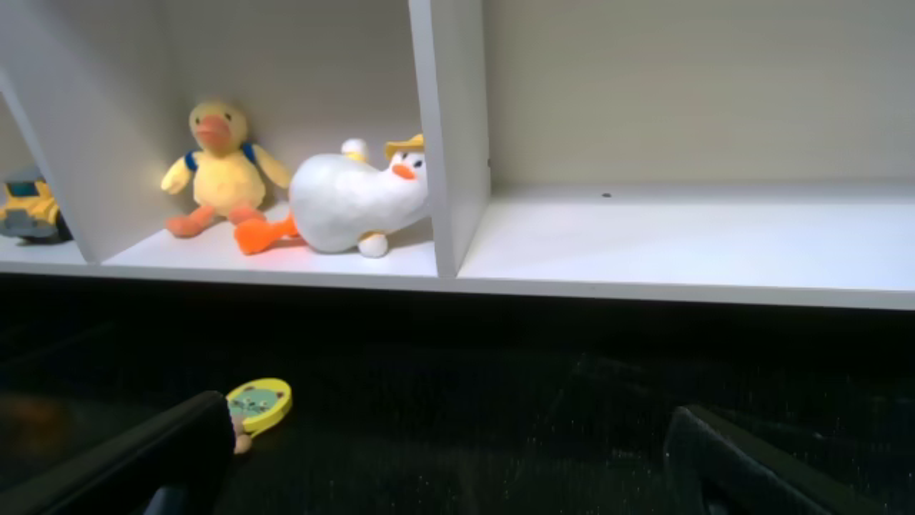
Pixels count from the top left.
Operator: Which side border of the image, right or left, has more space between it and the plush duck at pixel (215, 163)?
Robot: right
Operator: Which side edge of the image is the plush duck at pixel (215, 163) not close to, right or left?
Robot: right
